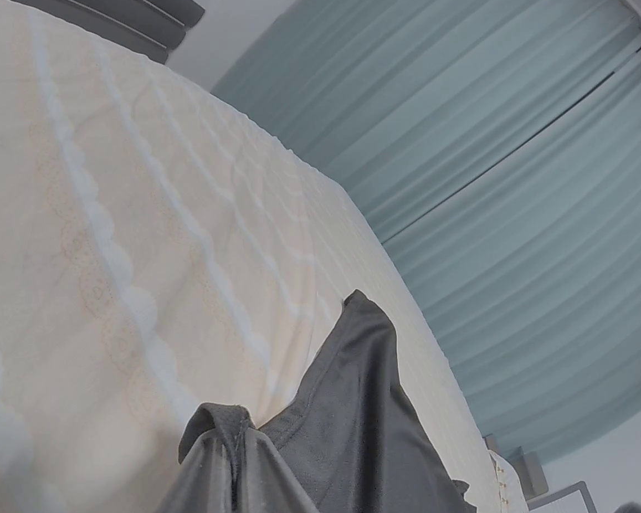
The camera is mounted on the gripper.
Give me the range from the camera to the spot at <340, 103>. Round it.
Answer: approx. 165 cm
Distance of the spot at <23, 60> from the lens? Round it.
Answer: approx. 12 cm
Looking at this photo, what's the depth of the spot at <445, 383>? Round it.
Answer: approx. 84 cm
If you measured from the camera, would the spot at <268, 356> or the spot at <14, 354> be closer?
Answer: the spot at <14, 354>
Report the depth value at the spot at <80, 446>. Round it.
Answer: approx. 6 cm
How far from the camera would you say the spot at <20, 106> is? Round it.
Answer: approx. 11 cm
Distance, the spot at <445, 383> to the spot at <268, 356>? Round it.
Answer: approx. 85 cm
